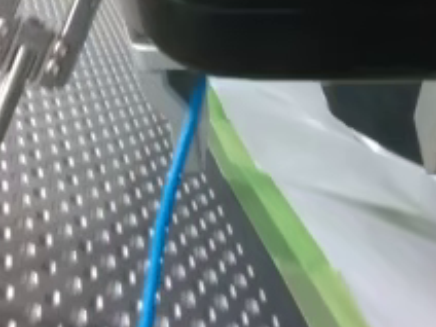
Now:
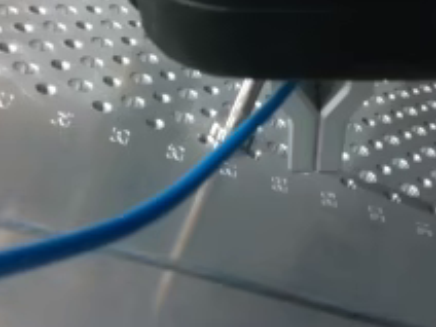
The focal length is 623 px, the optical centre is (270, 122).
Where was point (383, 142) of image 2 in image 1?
[98, 267]
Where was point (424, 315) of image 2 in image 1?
out of view
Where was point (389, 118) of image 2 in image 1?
[108, 234]
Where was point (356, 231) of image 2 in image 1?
out of view
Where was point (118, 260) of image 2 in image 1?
out of view
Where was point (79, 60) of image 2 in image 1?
out of view
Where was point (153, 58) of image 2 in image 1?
out of view
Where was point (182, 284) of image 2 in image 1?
out of view
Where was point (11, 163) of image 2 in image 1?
out of view
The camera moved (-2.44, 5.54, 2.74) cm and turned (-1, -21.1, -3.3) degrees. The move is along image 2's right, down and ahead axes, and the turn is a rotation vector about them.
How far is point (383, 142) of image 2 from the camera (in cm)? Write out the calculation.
Match in image 1: (98, 267)
Lens distortion: small
With the camera's turn undone = (98, 267) rotated by (1, 21.1, 3.3) degrees = (324, 248)
Parallax in y = 248 - 142 = 106 px
Pixels from centre = 248 - 122 = 126 px
Depth = (focal length * move down - pixels from centre * move ahead) / parallax = (623 * 5.54 - 126 * 2.74) / 106 = (3451.42 - 345.24) / 106 = 3106.18 / 106 = 29.3 cm
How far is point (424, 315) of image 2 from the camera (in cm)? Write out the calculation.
Match in image 1: out of view, so can't triangulate
Estimated depth ≈ 19.9 cm
